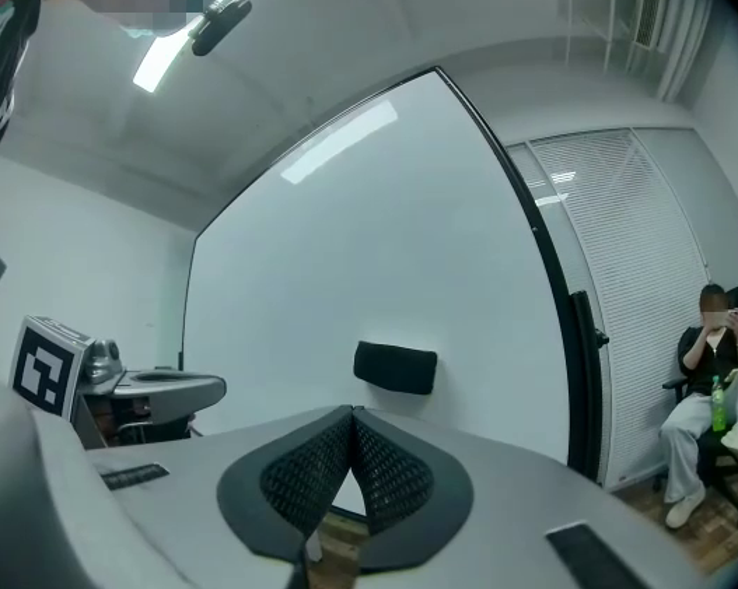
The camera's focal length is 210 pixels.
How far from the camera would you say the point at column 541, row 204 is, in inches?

44.8 inches

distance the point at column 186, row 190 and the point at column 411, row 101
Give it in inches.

104.5 inches

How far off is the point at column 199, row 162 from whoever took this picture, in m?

1.846 meters

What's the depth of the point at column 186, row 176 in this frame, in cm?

177.2 centimeters

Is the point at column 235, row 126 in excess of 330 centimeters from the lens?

No

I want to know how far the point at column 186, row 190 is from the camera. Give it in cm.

176.4 centimeters

